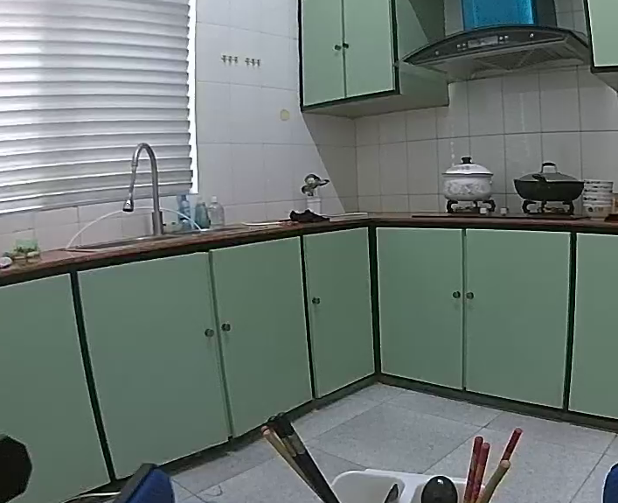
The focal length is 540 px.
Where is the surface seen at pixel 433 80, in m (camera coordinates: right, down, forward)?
(0.602, -0.873, 2.559)

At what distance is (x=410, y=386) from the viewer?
2426mm

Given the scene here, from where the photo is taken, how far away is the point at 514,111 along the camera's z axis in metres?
2.428

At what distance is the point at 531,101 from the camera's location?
7.730 feet

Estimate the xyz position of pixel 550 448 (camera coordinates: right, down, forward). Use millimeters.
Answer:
(845, 691, 1670)

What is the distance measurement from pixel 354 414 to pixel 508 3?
1.917 metres

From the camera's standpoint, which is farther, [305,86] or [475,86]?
[305,86]

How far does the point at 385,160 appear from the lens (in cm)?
303.8

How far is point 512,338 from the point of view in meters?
1.988

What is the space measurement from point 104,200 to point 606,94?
2214 mm

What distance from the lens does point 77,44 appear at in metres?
1.978

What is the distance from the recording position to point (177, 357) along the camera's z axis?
1741 millimetres

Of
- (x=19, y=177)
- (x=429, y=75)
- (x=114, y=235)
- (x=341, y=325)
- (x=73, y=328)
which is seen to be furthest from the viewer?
(x=429, y=75)

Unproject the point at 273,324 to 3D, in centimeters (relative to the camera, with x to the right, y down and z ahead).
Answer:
(-13.8, 27.3, 203.2)

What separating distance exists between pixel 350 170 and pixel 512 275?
1.401 metres

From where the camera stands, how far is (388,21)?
2.365 meters

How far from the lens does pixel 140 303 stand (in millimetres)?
1651

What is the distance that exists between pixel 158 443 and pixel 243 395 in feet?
1.240

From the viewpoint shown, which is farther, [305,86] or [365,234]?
[305,86]

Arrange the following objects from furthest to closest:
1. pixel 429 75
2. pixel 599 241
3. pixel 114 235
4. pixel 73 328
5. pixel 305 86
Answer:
pixel 305 86 → pixel 429 75 → pixel 114 235 → pixel 599 241 → pixel 73 328

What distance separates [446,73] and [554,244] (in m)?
1.131

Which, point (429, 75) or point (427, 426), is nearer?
point (427, 426)

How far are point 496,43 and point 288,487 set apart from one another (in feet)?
6.066
